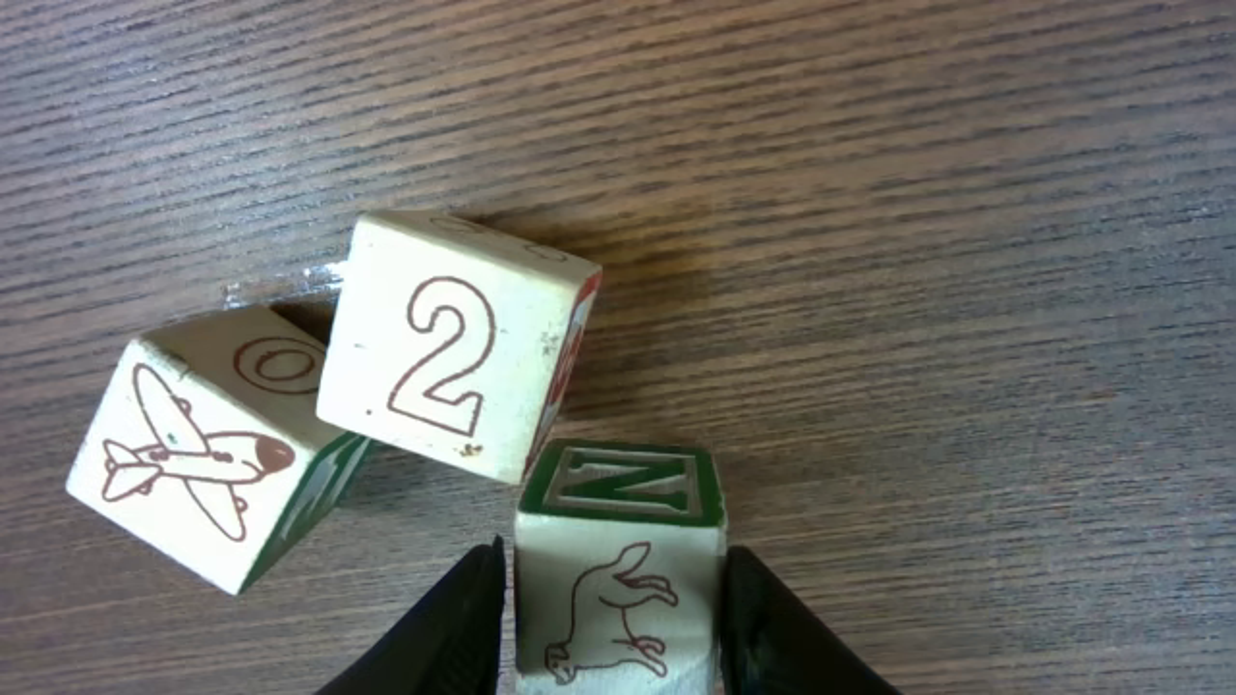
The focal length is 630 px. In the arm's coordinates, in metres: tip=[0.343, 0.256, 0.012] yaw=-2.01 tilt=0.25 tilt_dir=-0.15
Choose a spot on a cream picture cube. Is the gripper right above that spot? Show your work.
Cream picture cube: pixel (466, 300)
Going straight down, the gripper lands at: (610, 575)
Gap right in the image ≈ -0.018 m
Gap up in the image ≈ 0.042 m
Image right, in the arm's axes = (cos(yaw), sin(yaw)) = (cos(-2.01), sin(-2.01)) = (-0.425, -0.905)
Image up, in the arm's axes = (-sin(yaw), cos(yaw)) = (0.905, -0.425)
Move = gap right × image right + gap up × image up = -0.018 × (-0.425, -0.905) + 0.042 × (0.905, -0.425) = (0.046, -0.002) m
Target = tip + move = (0.343, 0.256) + (0.046, -0.002) = (0.389, 0.254) m
Distance to move = √(0.046² + (-0.002)²) = 0.046 m
Lined up (within 0.02 m)? 0.046 ≥ 0.02, so no
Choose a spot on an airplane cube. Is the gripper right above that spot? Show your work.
Airplane cube: pixel (213, 466)
Going straight down, the gripper lands at: (610, 575)
Gap right in the image ≈ -0.055 m
Gap up in the image ≈ 0.018 m
Image right, in the arm's axes = (cos(yaw), sin(yaw)) = (cos(-2.01), sin(-2.01)) = (-0.425, -0.905)
Image up, in the arm's axes = (-sin(yaw), cos(yaw)) = (0.905, -0.425)
Move = gap right × image right + gap up × image up = -0.055 × (-0.425, -0.905) + 0.018 × (0.905, -0.425) = (0.040, 0.042) m
Target = tip + move = (0.343, 0.256) + (0.040, 0.042) = (0.383, 0.298) m
Distance to move = √(0.040² + 0.042²) = 0.058 m
Lined up (within 0.02 m)? 0.058 ≥ 0.02, so no
